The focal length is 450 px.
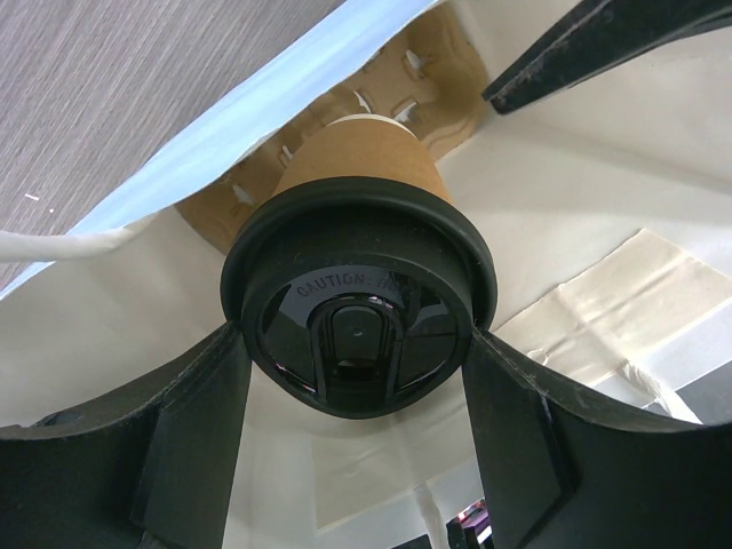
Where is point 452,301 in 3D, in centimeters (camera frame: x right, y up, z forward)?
(2.4, -0.7, 12.7)

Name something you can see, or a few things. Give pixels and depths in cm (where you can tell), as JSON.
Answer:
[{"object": "coffee", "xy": [360, 184], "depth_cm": 12.2}, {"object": "black lid", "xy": [360, 275], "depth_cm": 12.5}, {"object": "carrier", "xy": [440, 69]}]

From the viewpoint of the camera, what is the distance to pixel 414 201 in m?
0.12

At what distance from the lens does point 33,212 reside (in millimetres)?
358

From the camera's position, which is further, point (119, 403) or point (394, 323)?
point (394, 323)

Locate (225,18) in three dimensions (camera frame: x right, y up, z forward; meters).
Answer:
(-0.104, 0.191, 0.329)

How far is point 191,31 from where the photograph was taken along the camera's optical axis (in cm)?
33.0

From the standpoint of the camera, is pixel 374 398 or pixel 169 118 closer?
pixel 374 398

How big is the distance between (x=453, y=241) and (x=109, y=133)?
1.075ft

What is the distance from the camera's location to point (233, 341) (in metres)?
0.12

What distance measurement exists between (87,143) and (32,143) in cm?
4.3

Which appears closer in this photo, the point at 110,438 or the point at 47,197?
the point at 110,438

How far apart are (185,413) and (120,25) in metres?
0.35

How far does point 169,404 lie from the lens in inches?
3.17

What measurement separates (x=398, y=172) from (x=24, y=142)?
35.3cm

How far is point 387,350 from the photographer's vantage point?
0.473 feet

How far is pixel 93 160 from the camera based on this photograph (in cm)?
35.0

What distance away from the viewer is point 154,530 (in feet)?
0.25
